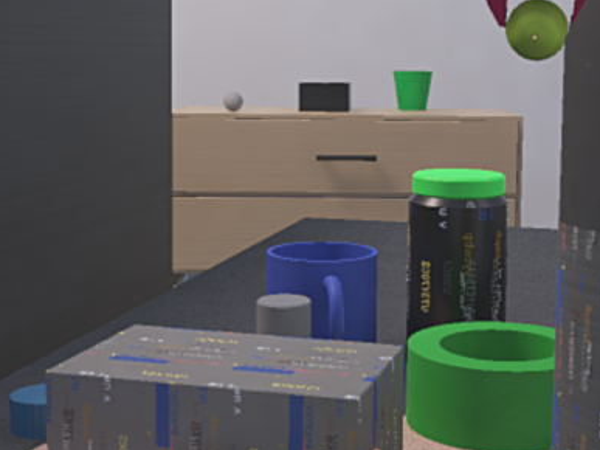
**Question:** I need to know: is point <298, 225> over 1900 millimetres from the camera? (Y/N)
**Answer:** N

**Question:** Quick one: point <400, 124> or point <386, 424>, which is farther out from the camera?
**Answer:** point <400, 124>

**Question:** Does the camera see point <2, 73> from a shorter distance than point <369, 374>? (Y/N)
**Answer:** N

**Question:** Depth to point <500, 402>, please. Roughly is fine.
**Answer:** 633 millimetres

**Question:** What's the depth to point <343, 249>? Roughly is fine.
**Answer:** 860 millimetres

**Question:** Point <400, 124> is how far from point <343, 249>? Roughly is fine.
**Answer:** 1357 millimetres

